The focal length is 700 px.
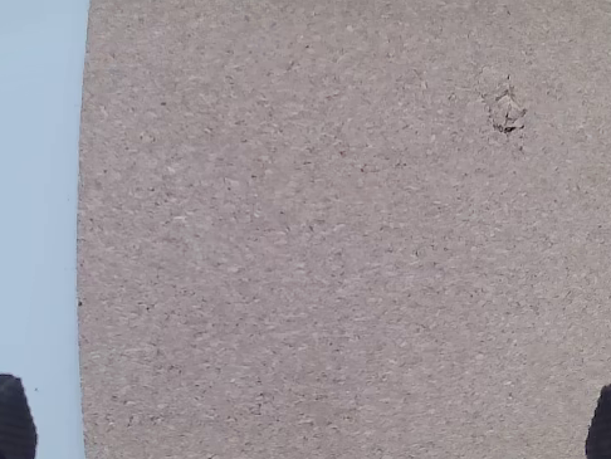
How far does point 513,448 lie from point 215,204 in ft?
0.365

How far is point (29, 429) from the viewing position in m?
0.093

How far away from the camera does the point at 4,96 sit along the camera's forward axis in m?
0.181

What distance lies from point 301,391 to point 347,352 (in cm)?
1.7

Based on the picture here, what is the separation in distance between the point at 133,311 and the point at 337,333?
56mm

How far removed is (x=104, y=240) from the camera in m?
0.182

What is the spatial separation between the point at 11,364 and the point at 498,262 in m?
0.143

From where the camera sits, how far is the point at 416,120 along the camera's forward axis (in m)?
0.188

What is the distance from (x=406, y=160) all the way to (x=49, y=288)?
0.105m

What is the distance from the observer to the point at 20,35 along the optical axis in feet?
0.597

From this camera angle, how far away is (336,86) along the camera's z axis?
0.186 metres

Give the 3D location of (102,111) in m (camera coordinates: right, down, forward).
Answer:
(-0.056, -0.033, 0.183)

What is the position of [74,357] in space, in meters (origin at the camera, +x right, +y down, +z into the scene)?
(-0.065, 0.035, 0.182)

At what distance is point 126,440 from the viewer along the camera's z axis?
180 mm

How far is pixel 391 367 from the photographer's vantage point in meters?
0.187

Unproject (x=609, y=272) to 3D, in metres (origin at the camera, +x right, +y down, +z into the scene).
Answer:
(0.092, 0.012, 0.192)

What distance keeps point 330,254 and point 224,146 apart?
0.041 m

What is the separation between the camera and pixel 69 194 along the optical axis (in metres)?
0.183
